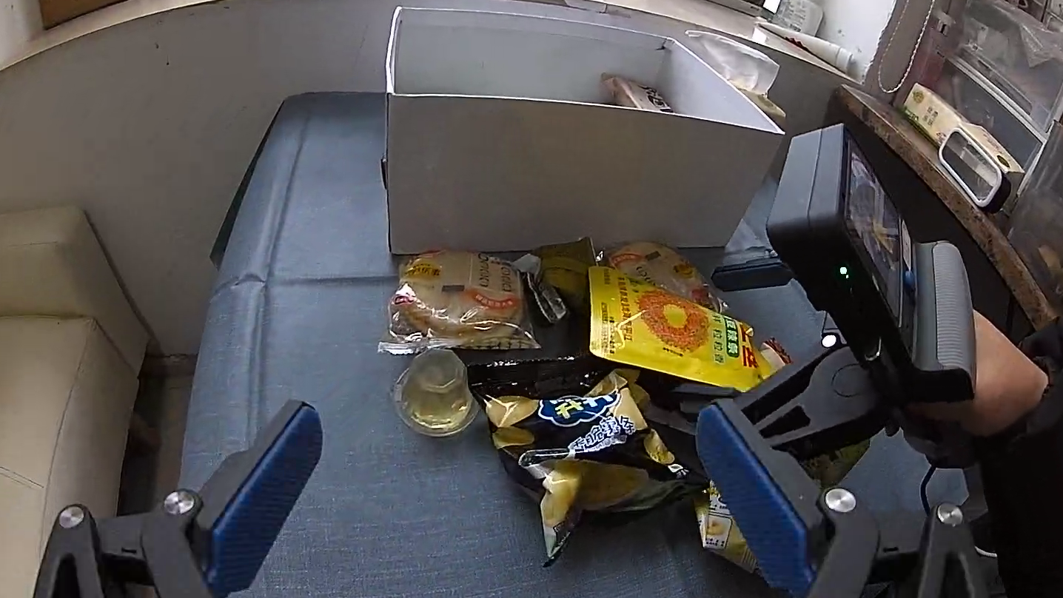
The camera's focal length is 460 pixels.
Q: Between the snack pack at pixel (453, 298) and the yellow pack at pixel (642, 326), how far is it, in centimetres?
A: 10.7 cm.
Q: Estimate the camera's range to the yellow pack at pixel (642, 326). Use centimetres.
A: 24.2 cm.
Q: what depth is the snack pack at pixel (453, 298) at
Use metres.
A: 0.257 m.
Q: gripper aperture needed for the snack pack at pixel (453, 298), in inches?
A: 3.1 in.
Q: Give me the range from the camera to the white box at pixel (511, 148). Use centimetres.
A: 26.4 cm.
